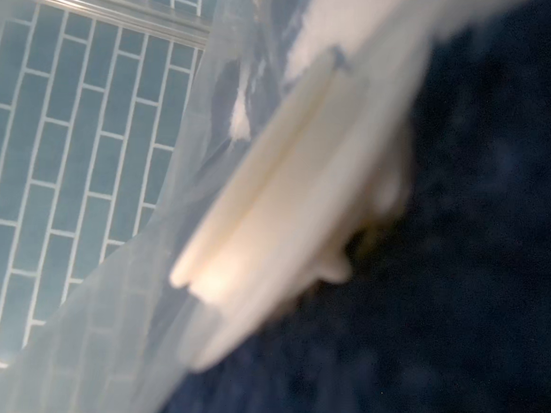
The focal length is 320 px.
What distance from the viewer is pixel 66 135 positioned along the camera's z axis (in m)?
0.46

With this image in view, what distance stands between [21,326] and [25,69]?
0.36 metres

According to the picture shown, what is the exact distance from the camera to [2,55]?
44.1 centimetres

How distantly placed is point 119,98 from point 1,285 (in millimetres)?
314

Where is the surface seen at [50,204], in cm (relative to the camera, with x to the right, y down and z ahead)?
(-34.1, -0.2, 44.5)

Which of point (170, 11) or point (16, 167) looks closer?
point (16, 167)

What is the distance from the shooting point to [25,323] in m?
0.42

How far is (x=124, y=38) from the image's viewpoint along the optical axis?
50.0cm

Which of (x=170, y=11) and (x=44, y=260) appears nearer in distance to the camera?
(x=44, y=260)

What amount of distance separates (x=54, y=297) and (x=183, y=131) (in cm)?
31.1

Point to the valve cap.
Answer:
[272, 220]

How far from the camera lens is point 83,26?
482 millimetres

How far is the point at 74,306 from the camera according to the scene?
0.44 m

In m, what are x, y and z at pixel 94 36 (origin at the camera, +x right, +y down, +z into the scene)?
(-0.289, -0.251, 0.486)

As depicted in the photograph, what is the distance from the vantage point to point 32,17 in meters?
0.46

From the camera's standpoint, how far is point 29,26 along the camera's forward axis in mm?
456

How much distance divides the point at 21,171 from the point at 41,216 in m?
0.07
